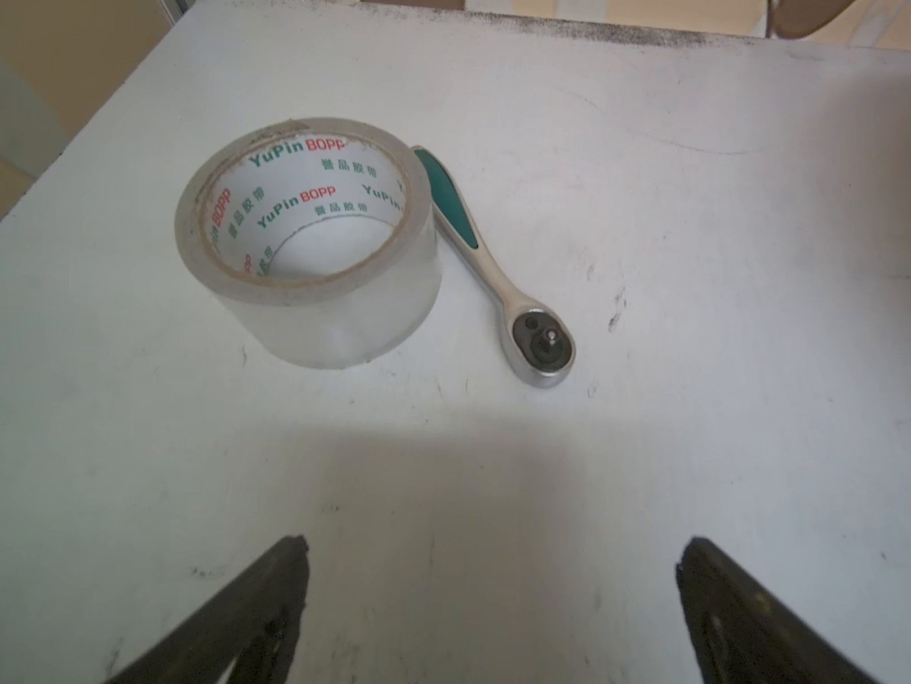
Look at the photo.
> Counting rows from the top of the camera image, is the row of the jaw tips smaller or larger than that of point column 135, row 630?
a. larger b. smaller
b
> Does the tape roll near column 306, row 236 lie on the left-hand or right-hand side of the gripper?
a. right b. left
b
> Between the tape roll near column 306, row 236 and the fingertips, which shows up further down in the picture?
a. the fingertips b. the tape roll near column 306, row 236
a
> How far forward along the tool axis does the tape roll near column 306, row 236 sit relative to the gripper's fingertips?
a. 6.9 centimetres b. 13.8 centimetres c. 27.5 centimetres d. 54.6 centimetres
b
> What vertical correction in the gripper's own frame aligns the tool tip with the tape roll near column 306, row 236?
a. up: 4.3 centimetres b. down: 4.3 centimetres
a
